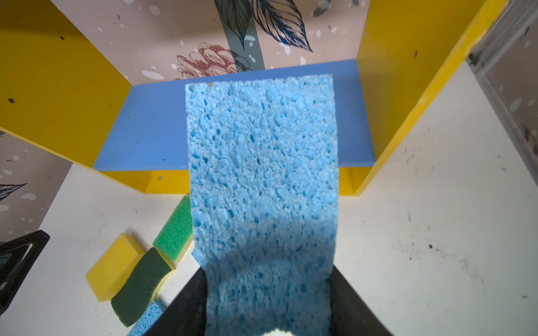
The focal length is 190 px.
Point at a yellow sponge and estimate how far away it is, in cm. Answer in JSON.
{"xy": [109, 273], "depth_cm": 38.1}
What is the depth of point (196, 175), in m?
0.086
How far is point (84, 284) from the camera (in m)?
0.413
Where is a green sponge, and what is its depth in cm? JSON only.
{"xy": [131, 301], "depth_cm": 35.8}
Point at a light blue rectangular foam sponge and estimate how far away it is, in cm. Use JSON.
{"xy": [262, 126], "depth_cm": 8.5}
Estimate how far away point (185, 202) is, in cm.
42.8
